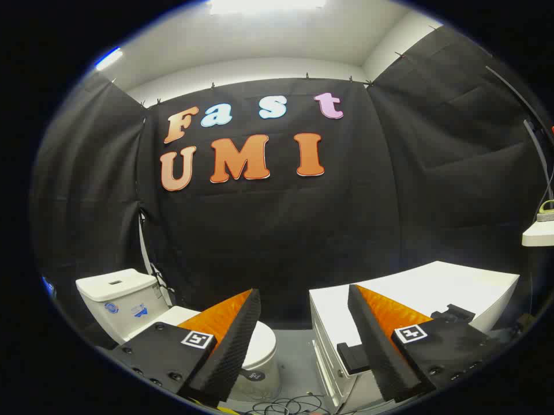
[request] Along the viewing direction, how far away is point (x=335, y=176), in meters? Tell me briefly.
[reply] The camera is separated from point (x=335, y=176) by 1.140 m.
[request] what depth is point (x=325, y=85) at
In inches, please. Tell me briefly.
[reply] The z-distance from the camera to point (x=325, y=85) is 48.7 in.
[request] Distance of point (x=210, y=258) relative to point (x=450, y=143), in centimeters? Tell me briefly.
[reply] A straight line from point (x=450, y=143) to point (x=210, y=258) would be 174.2 cm long.
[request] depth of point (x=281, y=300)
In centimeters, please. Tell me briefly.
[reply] Point (x=281, y=300) appears at a camera distance of 118.9 cm.
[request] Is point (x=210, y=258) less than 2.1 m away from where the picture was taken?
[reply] Yes.
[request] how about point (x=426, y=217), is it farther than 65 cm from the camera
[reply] Yes.
